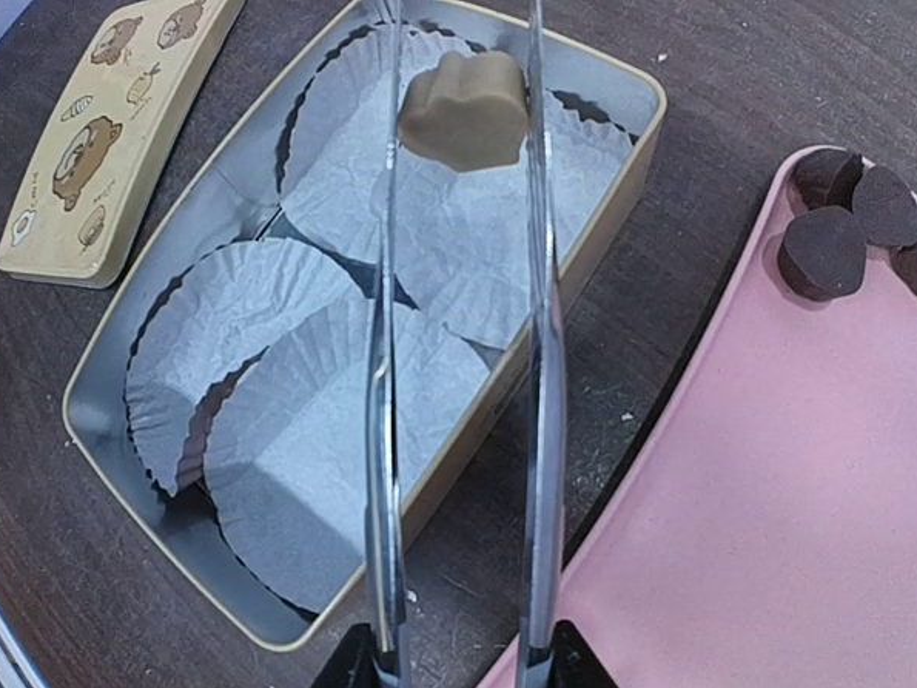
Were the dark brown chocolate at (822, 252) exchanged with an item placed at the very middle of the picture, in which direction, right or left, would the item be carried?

right

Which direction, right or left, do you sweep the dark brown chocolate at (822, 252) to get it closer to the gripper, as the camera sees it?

left

